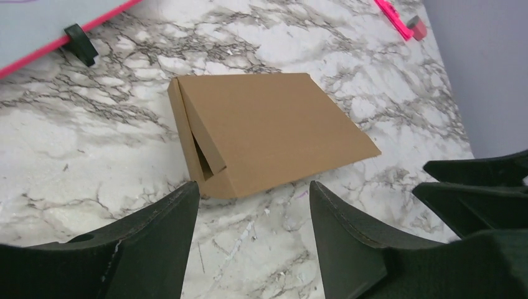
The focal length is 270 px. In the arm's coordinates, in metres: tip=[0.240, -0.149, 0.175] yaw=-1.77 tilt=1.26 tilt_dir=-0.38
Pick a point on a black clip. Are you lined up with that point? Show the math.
Black clip: pixel (80, 46)
Where the gripper would land, going straight down: (180, 216)
Offset right in the picture ≈ -0.118 m
Offset up in the picture ≈ 0.148 m
Picture right, in the arm's axes = (cos(yaw), sin(yaw)) = (cos(-1.77), sin(-1.77)) = (-0.198, -0.980)
Picture up, in the arm's axes = (-sin(yaw), cos(yaw)) = (0.980, -0.198)
Move = offset right · picture right + offset up · picture up = -0.118 · (-0.198, -0.980) + 0.148 · (0.980, -0.198) = (0.168, 0.086) m
Goal = tip + move = (0.240, -0.149) + (0.168, 0.086) = (0.408, -0.063) m
Length of the move = √(0.168² + 0.086²) = 0.189 m
Lined up (within 0.02 m)? 0.189 ≥ 0.02, so no
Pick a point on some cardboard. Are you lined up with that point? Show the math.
Cardboard: pixel (268, 134)
Where the gripper would land, going straight down: (180, 216)
Offset right in the picture ≈ 0.062 m
Offset up in the picture ≈ 0.078 m
Picture right, in the arm's axes = (cos(yaw), sin(yaw)) = (cos(-1.77), sin(-1.77)) = (-0.198, -0.980)
Picture up, in the arm's axes = (-sin(yaw), cos(yaw)) = (0.980, -0.198)
Move = offset right · picture right + offset up · picture up = 0.062 · (-0.198, -0.980) + 0.078 · (0.980, -0.198) = (0.064, -0.076) m
Goal = tip + move = (0.240, -0.149) + (0.064, -0.076) = (0.304, -0.225) m
Length of the move = √(0.064² + (-0.076)²) = 0.099 m
Lined up (within 0.02 m)? 0.099 ≥ 0.02, so no
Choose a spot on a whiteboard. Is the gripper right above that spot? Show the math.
Whiteboard: pixel (35, 20)
Where the gripper would land, going straight down: (180, 216)
Offset right in the picture ≈ -0.148 m
Offset up in the picture ≈ 0.151 m
Picture right, in the arm's axes = (cos(yaw), sin(yaw)) = (cos(-1.77), sin(-1.77)) = (-0.198, -0.980)
Picture up, in the arm's axes = (-sin(yaw), cos(yaw)) = (0.980, -0.198)
Move = offset right · picture right + offset up · picture up = -0.148 · (-0.198, -0.980) + 0.151 · (0.980, -0.198) = (0.177, 0.115) m
Goal = tip + move = (0.240, -0.149) + (0.177, 0.115) = (0.417, -0.034) m
Length of the move = √(0.177² + 0.115²) = 0.211 m
Lined up (within 0.02 m)? 0.211 ≥ 0.02, so no
